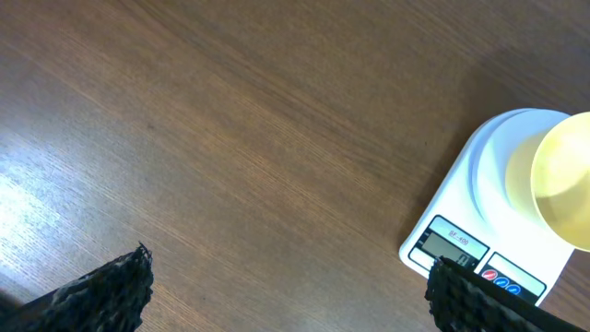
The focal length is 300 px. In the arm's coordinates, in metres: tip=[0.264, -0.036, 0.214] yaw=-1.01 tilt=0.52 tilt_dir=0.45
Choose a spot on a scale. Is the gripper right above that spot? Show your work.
Scale: at (472, 230)
Spot straight below the gripper: (280, 211)
Error right in the image ≈ 0.198 m
Error up in the image ≈ -0.017 m
Image right, in the arm's axes = (cos(yaw), sin(yaw)) = (cos(-1.01), sin(-1.01)) = (0.532, -0.847)
Image up, in the arm's axes = (-sin(yaw), cos(yaw)) = (0.847, 0.532)
Move = error right · image right + error up · image up = 0.198 · (0.532, -0.847) + (-0.017) · (0.847, 0.532) = (0.091, -0.177) m
Goal = tip + move = (0.264, -0.036) + (0.091, -0.177) = (0.355, -0.213) m
Distance to move = √(0.091² + (-0.177)²) = 0.199 m
Lined up (within 0.02 m)? 0.199 ≥ 0.02, so no
